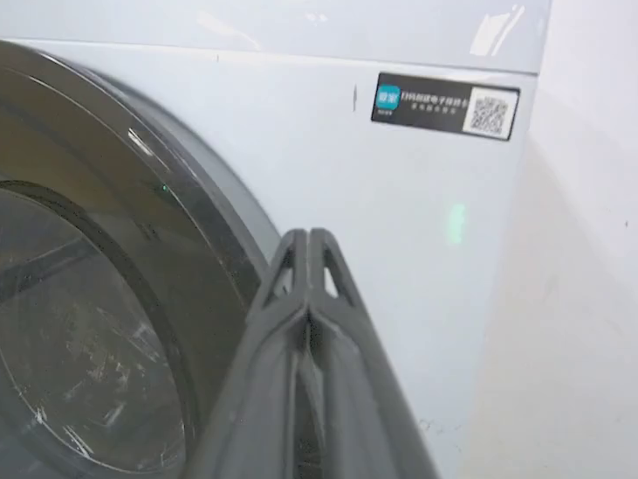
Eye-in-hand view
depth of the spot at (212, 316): 207 millimeters
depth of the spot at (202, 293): 205 millimeters
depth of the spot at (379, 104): 215 millimeters
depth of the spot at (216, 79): 233 millimeters
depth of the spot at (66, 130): 206 millimeters
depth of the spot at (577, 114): 626 millimeters
